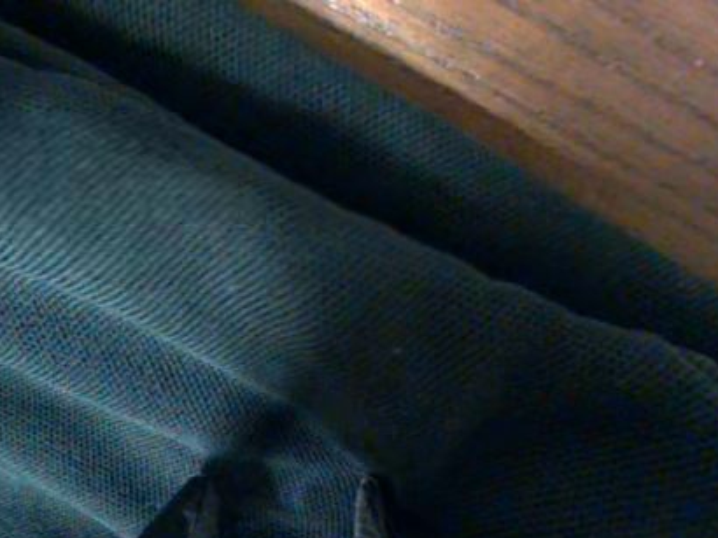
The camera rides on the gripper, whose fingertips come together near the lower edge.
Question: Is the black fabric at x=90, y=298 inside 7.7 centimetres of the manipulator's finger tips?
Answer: yes

